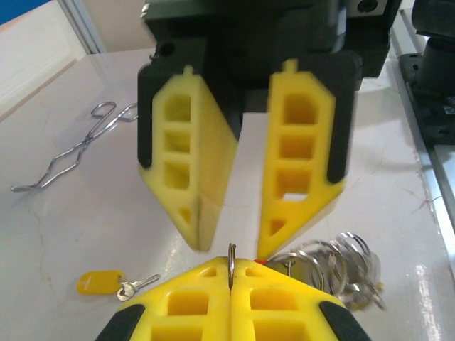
- how far and which way, in camera directions (left/right, up/down, forward/back), is the small key @ column 129, row 289 from the yellow tag @ column 94, row 282? In inches, please.
- Right by 1.4 in, then down by 0.1 in, then back by 0.3 in.
- Is the yellow tag small enough across to fit between gripper fingers set to 1.8 in?
- Yes.
